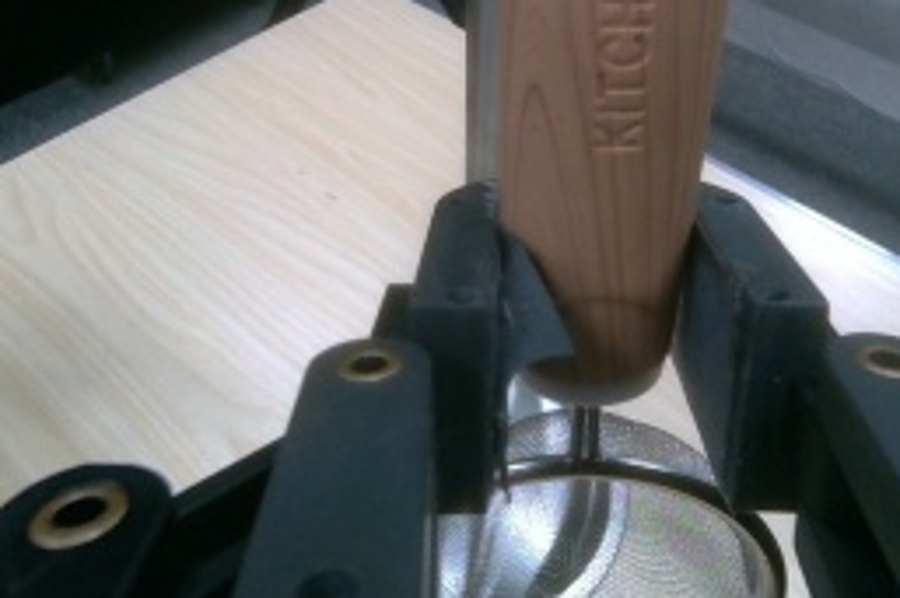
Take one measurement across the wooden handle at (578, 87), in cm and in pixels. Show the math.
Actual span: about 2.3 cm
Edges: (502, 87), (712, 87)
Span in the image = 712 - 502 = 210 px
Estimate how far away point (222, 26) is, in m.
1.694
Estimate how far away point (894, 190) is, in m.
1.594
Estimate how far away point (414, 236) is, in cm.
50.4
